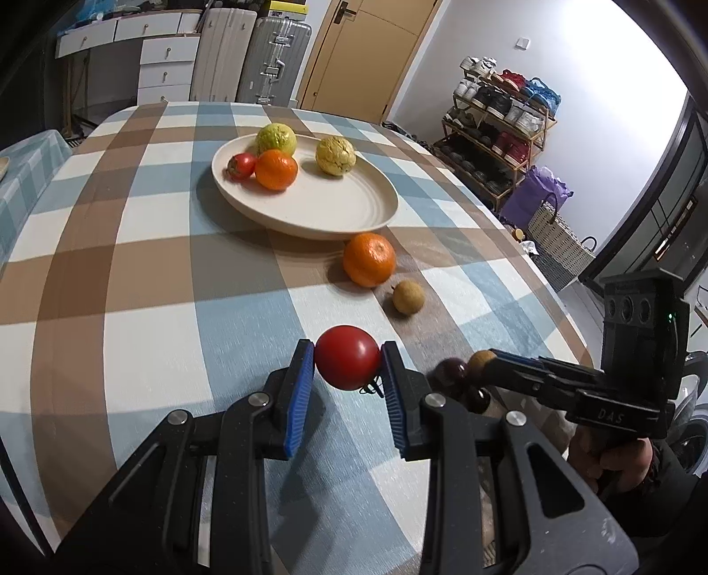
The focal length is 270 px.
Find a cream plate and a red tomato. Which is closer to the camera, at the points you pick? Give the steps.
Cream plate: pixel (323, 206), depth: about 26.2 cm
Red tomato: pixel (348, 356), depth: about 11.3 cm
Depths: 11.3 < 26.2
Answer: red tomato
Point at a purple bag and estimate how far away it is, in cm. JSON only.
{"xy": [527, 198], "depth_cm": 116.9}
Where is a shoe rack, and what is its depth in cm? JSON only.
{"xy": [536, 142], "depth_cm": 118.9}
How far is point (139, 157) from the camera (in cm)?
22.7
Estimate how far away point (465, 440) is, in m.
0.06
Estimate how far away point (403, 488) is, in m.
0.12
